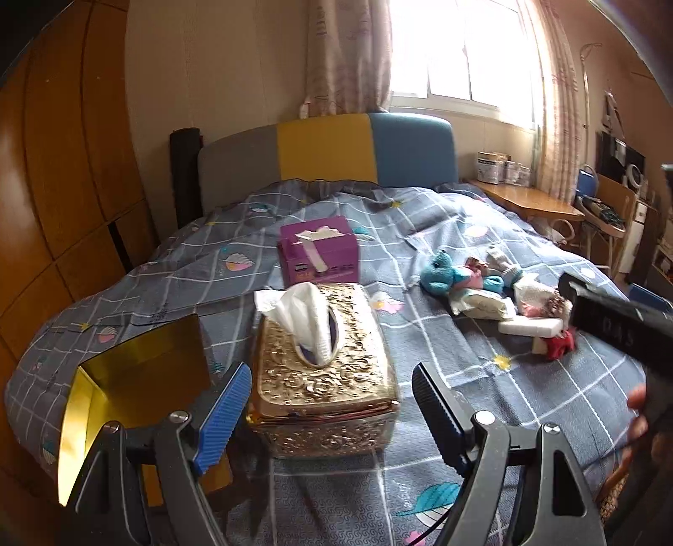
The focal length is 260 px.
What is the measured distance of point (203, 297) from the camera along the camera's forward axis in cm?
49.3

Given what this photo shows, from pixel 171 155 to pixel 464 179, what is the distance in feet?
5.077

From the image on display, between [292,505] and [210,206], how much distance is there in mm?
1119

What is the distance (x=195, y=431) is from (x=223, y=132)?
139.7 centimetres

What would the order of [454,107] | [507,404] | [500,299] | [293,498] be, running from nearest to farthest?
1. [293,498]
2. [507,404]
3. [500,299]
4. [454,107]

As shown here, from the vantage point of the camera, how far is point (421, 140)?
897 millimetres

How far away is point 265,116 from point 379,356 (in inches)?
50.56

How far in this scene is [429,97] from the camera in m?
1.027

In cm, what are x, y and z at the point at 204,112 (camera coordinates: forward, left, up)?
(96.3, 64.4, 92.8)

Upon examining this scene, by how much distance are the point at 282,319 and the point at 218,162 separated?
1.041 meters

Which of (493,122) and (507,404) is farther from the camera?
(493,122)

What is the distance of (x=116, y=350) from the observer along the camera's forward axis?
31.6cm

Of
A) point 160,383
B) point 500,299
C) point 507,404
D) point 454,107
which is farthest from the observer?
point 454,107

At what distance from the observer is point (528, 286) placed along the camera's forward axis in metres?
0.320

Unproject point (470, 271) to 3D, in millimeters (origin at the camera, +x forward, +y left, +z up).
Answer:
(399, -241, 38)

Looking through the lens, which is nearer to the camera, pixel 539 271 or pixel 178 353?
pixel 178 353

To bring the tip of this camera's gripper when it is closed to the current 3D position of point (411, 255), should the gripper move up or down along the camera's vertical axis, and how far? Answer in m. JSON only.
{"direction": "up", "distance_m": 0.121}

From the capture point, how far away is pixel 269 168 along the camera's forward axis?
944mm

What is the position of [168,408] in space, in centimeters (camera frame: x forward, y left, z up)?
(28.0, 22.4, -15.9)

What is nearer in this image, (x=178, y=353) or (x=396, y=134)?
(x=178, y=353)

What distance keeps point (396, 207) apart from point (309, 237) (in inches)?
21.42

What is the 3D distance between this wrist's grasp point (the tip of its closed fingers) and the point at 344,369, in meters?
0.070

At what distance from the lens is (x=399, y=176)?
3.120ft

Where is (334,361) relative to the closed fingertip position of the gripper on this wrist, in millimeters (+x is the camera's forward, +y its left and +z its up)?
(72, -3, -20)

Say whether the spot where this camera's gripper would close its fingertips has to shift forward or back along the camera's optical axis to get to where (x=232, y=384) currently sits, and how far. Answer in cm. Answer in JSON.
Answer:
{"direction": "back", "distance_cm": 3.6}

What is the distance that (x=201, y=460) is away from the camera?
6.0cm

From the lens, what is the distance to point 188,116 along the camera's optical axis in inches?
37.75
